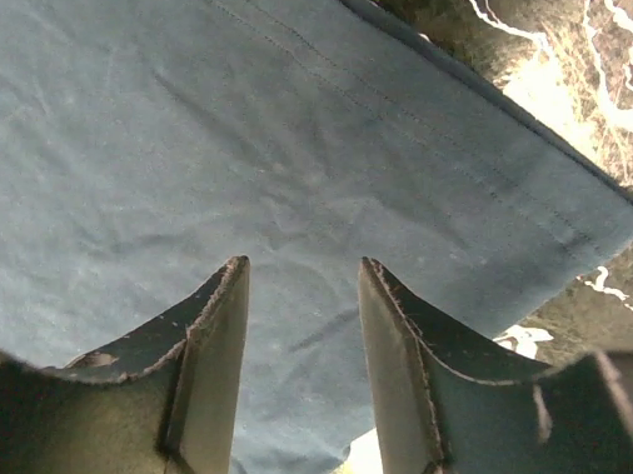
Compared with the jaws, the cloth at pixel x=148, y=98 is off to the left.
The depth of the cloth is 184 mm.
